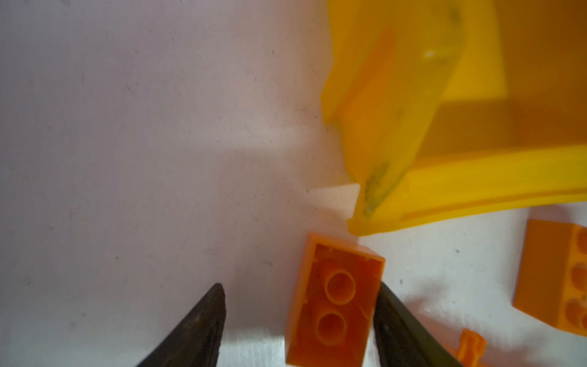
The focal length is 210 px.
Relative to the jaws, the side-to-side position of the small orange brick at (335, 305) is 1.8 centimetres to the right.
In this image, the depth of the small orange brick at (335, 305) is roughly 8.8 centimetres.
